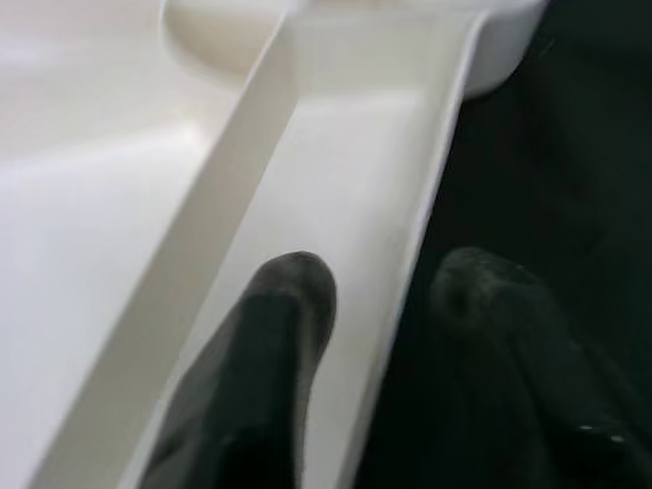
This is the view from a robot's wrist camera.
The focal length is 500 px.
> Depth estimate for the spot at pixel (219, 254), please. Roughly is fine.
About 0.17 m.
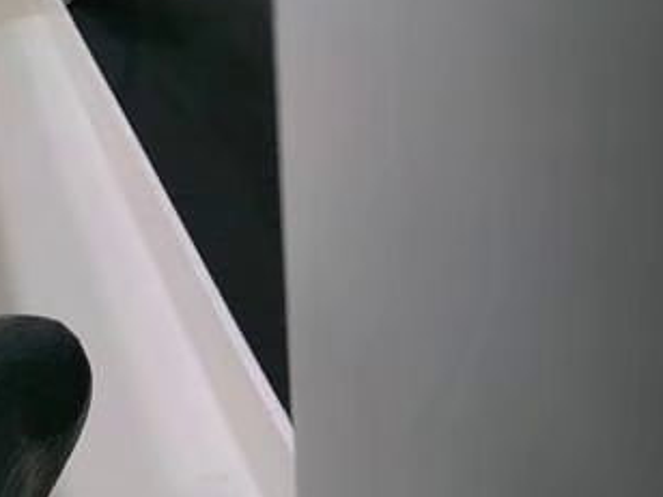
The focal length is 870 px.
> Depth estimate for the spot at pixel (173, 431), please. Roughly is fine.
About 0.18 m.
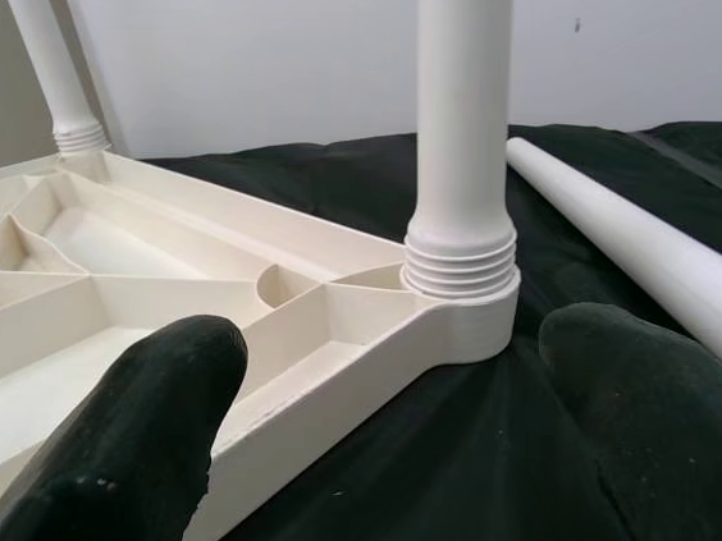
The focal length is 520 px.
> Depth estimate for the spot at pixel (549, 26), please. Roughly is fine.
About 0.47 m.
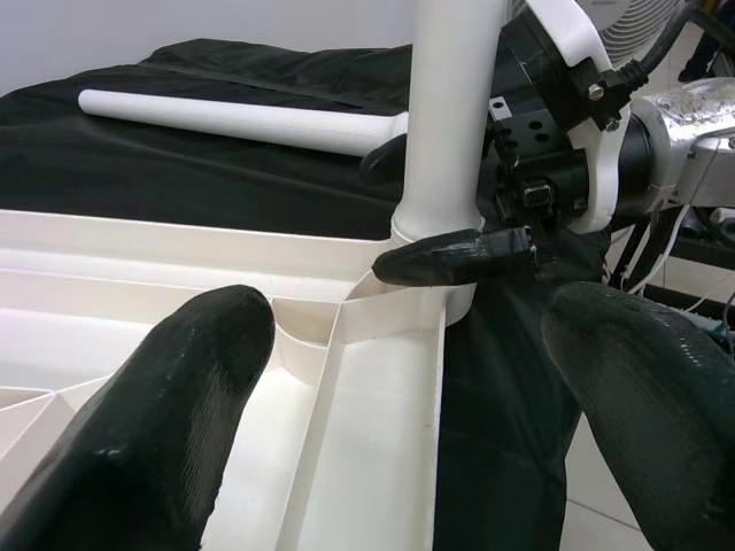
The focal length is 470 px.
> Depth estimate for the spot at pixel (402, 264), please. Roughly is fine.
About 0.24 m.
